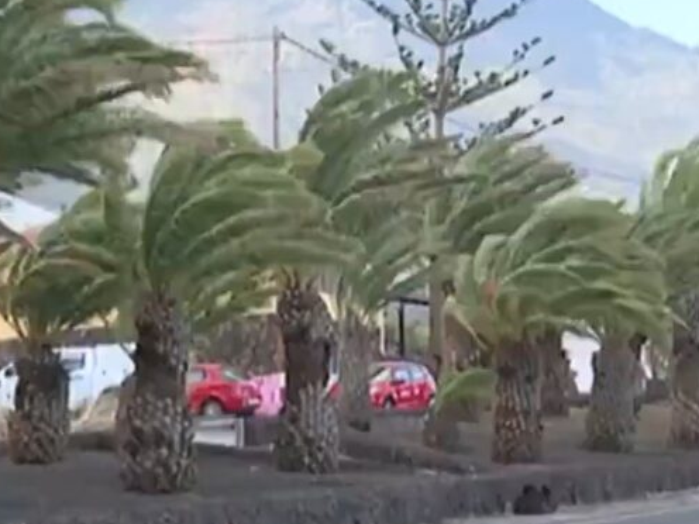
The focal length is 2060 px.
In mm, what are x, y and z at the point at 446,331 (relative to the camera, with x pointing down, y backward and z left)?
(1362, -40499, -1881)

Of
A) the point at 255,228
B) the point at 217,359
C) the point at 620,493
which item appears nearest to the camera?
the point at 255,228

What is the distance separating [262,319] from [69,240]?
19.2m

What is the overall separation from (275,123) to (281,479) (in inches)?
788

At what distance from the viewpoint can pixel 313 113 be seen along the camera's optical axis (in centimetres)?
3170

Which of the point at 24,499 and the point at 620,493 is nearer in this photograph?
the point at 24,499

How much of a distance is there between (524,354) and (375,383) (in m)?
14.1

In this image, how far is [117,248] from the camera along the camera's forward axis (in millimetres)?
27633

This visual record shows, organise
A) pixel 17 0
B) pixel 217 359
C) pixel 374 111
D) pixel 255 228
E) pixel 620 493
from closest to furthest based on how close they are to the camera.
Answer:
pixel 17 0 < pixel 255 228 < pixel 374 111 < pixel 620 493 < pixel 217 359

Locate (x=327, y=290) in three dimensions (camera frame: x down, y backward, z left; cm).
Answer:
(50, -3542, 37)

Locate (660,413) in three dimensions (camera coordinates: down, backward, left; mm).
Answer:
(4022, -55441, -8240)

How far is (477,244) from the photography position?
125 ft

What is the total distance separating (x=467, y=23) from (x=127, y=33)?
1205 inches

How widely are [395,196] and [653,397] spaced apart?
30890 mm

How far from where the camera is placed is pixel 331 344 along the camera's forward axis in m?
32.6

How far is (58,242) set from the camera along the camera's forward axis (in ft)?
94.4

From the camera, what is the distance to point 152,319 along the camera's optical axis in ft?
89.0

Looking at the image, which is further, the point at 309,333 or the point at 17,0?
the point at 309,333

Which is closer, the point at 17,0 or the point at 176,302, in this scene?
the point at 17,0

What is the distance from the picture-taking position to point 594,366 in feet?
138

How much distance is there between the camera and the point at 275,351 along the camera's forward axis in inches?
2213

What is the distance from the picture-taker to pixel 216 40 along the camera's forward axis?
61.4 meters

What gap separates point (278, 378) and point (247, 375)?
2.90 m
